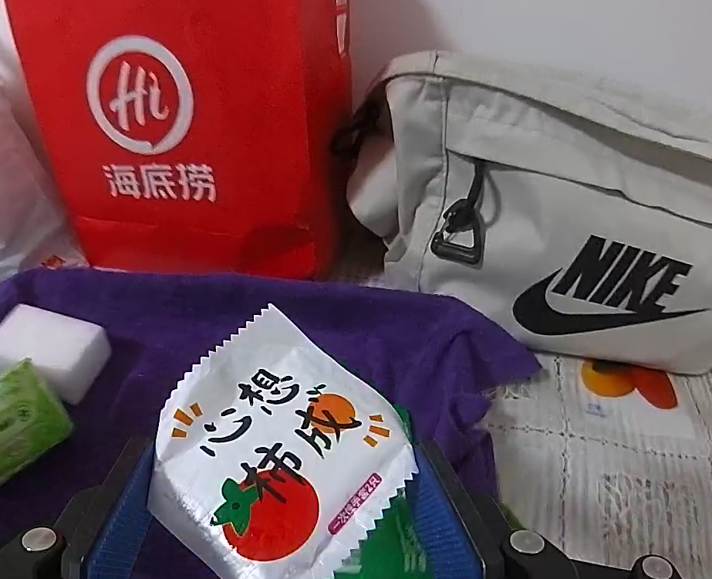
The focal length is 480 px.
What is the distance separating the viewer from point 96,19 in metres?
0.240

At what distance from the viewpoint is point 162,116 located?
0.279 metres

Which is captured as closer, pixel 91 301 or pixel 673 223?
pixel 673 223

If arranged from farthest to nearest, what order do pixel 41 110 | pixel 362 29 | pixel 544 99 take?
1. pixel 362 29
2. pixel 41 110
3. pixel 544 99

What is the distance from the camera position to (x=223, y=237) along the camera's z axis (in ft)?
1.082

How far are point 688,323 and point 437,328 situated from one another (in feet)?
0.600

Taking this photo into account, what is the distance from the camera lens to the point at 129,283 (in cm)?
31.3

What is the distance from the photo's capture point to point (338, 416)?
11.1cm

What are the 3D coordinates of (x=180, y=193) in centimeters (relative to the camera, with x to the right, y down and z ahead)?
(-12.2, -7.0, 31.5)

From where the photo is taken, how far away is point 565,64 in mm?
334

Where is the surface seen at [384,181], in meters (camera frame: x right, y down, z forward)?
(0.020, -0.073, 0.319)

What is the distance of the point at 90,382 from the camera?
0.268m

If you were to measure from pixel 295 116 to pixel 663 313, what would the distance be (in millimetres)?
266

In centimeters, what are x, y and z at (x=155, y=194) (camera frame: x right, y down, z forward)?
(-14.3, -7.1, 31.9)

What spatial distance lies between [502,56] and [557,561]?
37.0 centimetres

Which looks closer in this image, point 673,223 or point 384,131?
point 673,223

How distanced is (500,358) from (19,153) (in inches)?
16.42

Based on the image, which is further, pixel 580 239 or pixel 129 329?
pixel 129 329

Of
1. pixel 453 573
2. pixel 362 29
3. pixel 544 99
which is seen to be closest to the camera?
pixel 453 573

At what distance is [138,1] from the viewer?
231mm

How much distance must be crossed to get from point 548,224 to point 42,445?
1.050 feet

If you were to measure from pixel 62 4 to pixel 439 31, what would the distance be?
0.280 meters

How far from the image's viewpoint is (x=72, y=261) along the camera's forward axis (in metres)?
0.382
